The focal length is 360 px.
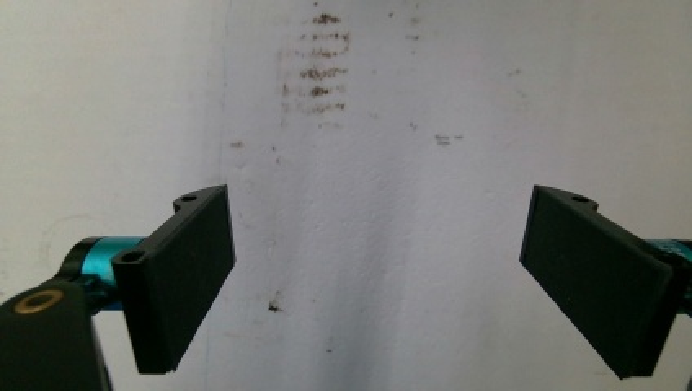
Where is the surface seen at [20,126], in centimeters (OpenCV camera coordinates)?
(-21.3, -4.5, 23.0)

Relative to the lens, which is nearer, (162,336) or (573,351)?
(162,336)

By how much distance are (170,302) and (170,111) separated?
0.19 meters

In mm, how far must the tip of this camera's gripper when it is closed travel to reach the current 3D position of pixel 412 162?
110

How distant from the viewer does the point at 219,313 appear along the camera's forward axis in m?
0.22

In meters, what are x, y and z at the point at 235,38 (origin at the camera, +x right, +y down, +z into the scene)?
(-0.070, -0.099, 0.222)

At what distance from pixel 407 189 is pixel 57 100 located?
0.23 metres

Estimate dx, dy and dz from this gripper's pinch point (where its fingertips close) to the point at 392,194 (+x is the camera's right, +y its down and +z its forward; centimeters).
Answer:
(1.9, -0.8, 10.3)

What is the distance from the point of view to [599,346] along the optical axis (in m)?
0.08

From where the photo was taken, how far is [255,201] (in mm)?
220

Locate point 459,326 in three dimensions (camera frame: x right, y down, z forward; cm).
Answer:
(6.8, 7.9, 21.3)

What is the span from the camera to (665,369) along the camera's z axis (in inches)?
8.09

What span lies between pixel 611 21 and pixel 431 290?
19.3 centimetres

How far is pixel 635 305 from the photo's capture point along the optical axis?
6.8 centimetres

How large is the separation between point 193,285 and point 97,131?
0.660 feet

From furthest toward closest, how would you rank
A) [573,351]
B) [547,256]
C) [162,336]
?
[573,351], [547,256], [162,336]

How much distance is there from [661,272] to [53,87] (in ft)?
1.01

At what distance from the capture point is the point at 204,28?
8.80 inches

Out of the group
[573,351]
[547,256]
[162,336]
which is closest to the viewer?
[162,336]

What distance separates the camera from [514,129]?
0.697ft

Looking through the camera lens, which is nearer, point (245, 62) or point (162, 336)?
point (162, 336)

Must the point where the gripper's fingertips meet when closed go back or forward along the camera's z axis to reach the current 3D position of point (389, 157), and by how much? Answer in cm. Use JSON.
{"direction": "forward", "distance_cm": 10.3}

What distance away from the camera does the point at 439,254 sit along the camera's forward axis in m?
0.21

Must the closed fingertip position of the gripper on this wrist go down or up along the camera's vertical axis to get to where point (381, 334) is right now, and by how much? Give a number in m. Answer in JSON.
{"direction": "down", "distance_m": 0.077}

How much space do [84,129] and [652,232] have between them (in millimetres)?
357

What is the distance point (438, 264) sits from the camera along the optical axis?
0.703 feet

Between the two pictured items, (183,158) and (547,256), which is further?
(183,158)
